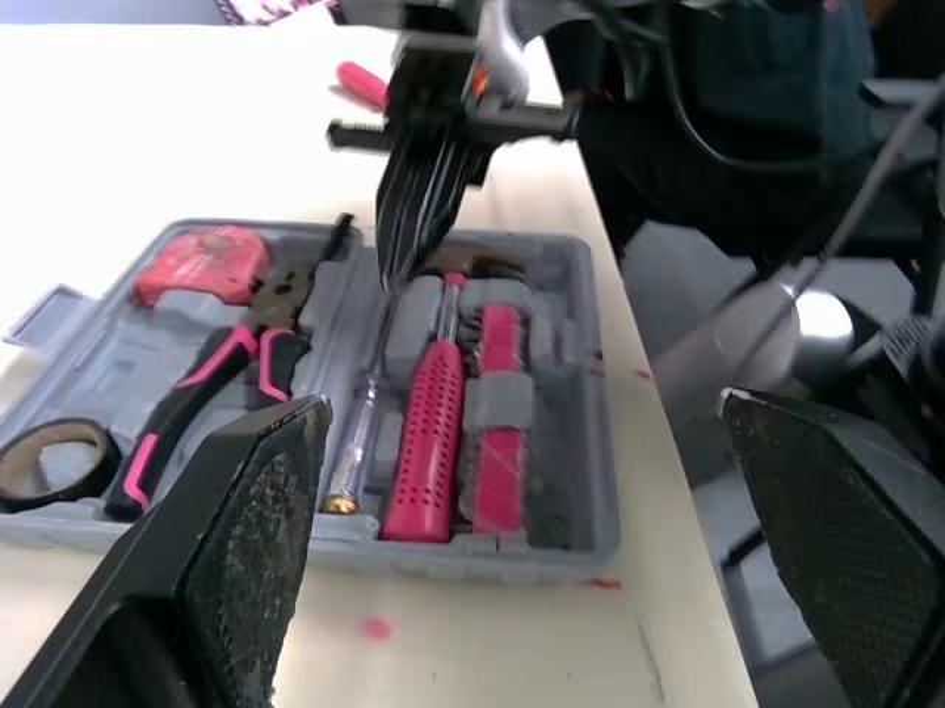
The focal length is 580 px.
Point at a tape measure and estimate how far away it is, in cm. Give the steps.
Position in the image: (200, 264)
Edge pixels: (146, 266), (270, 264)
Size in the image = √((270 − 146)² + (266 − 264)²) = 124 px
Physical size ≈ 6.4 cm
Depth = focal length × physical size ÷ size in the image = 580 × 6.4 ÷ 124 = 29.9 cm
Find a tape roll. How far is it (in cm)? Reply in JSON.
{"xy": [39, 459], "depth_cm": 22.1}
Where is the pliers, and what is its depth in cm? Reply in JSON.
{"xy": [189, 401], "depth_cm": 23.9}
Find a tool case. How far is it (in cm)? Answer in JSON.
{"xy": [102, 342], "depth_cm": 27.0}
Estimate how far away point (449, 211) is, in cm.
23.9
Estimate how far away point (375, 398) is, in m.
0.248
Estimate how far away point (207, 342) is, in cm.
26.9
